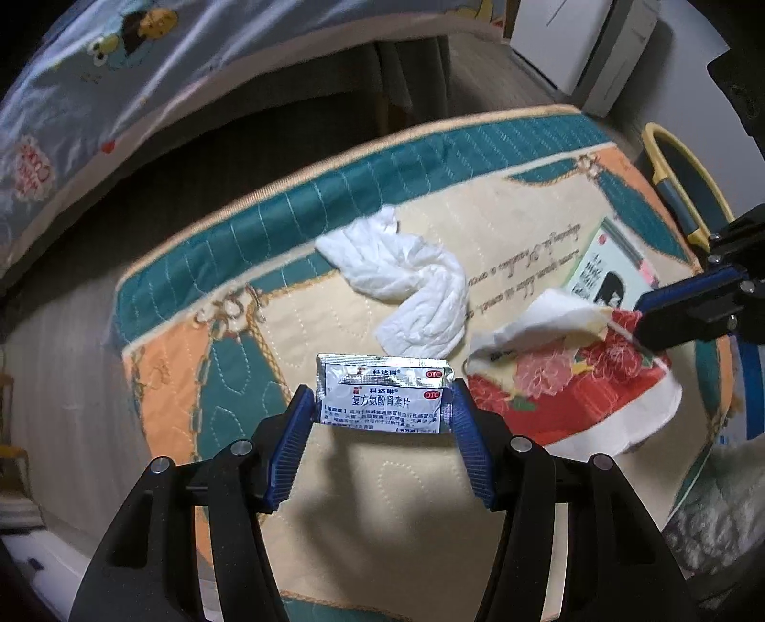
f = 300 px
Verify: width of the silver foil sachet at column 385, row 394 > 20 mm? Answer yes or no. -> yes
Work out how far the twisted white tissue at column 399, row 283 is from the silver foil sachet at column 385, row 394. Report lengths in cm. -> 7.0 cm
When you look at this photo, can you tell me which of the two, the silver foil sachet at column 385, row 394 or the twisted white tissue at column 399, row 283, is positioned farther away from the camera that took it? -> the twisted white tissue
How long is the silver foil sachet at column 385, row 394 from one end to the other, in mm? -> 52 mm
